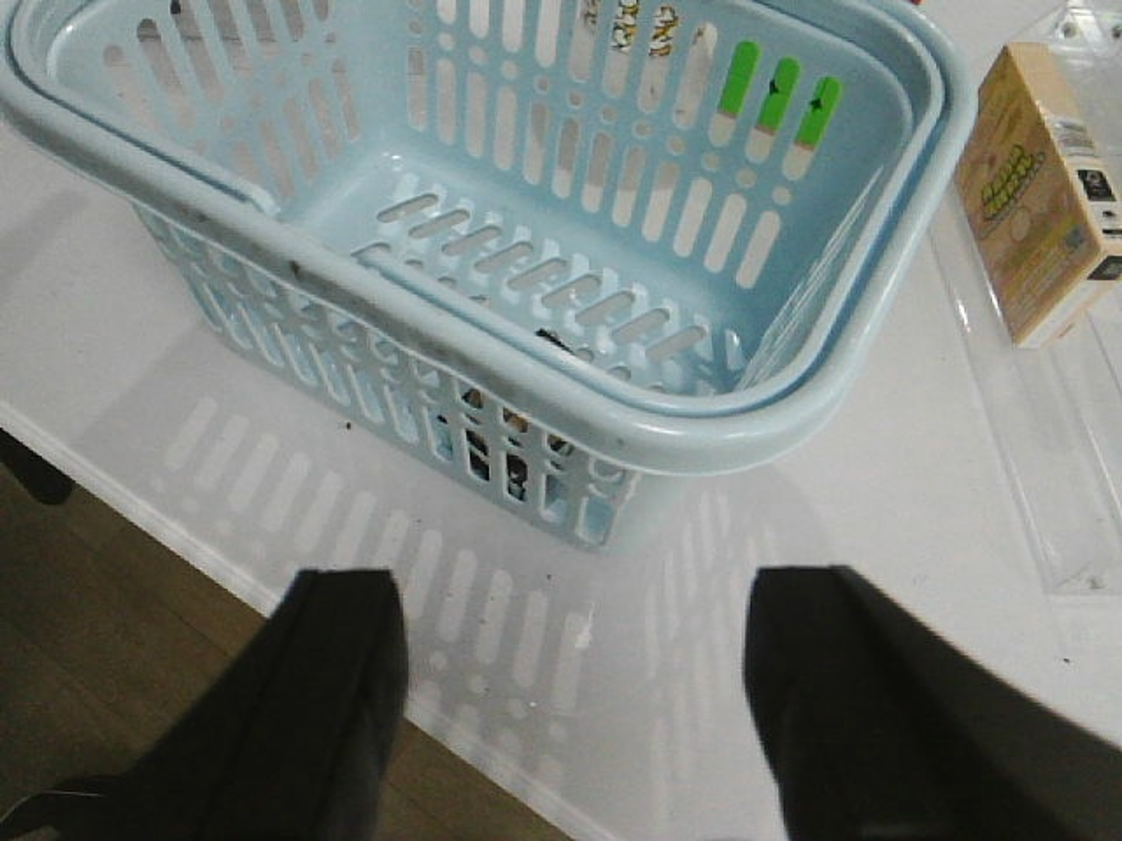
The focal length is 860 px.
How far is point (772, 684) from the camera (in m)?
0.099
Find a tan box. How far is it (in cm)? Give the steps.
Location: (1042, 205)
Edge pixels: (968, 215), (1104, 167)
Span in pixels = sqrt((1104 - 968)^2 + (215 - 167)^2) = 144 px
Actual span ≈ 8.4 cm
Distance from the camera = focal length * actual span / span in pixels = 860 * 8.4 / 144 = 50.2 cm
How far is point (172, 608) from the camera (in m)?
1.122
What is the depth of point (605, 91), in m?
0.417
